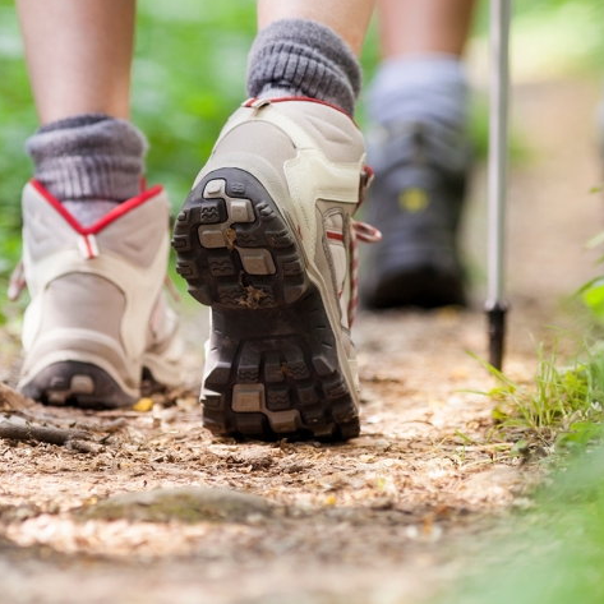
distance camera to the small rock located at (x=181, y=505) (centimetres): 119
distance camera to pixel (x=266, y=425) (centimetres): 148
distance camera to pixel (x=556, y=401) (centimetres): 149
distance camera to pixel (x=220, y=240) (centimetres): 134
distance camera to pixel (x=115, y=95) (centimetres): 170
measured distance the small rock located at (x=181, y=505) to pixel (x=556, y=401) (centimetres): 43
